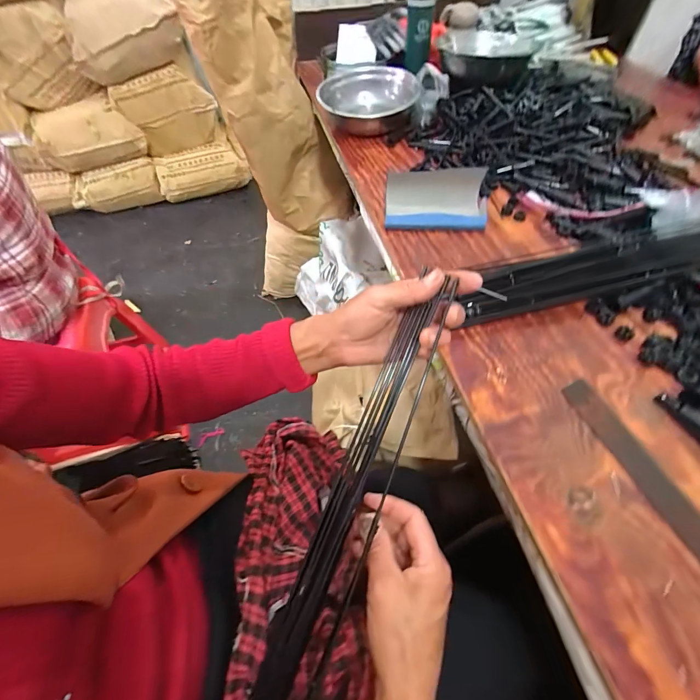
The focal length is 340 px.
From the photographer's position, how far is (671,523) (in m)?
0.306

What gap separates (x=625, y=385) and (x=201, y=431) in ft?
3.777

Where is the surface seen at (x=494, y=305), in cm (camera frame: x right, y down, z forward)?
(18.1, -5.5, 42.9)

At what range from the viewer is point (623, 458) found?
339 millimetres

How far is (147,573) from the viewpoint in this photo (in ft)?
1.051

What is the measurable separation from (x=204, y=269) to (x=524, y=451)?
1.828m

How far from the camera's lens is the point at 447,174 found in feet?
1.860

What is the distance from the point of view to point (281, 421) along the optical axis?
0.564 metres

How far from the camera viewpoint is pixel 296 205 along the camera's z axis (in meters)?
1.152

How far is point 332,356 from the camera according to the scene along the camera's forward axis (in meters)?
0.343

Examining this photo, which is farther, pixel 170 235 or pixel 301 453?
pixel 170 235

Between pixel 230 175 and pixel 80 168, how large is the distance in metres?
0.829

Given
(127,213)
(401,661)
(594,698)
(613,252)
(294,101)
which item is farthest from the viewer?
(127,213)

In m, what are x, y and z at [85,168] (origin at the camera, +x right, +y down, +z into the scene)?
(-1.516, -1.042, 1.964)

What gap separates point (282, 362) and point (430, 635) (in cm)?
25.0

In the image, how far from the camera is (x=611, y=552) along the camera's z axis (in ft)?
0.970

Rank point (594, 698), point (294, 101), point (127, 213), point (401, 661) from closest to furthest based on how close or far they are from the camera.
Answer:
point (401, 661)
point (594, 698)
point (294, 101)
point (127, 213)

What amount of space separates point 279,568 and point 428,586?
0.220 m

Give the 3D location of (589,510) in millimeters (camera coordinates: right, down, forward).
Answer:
(220, 147, 315)

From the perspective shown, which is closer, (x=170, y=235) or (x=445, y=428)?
(x=445, y=428)

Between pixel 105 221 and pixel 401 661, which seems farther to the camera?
pixel 105 221

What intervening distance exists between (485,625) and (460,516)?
9.12 inches

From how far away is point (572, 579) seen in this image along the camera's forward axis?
28.7cm
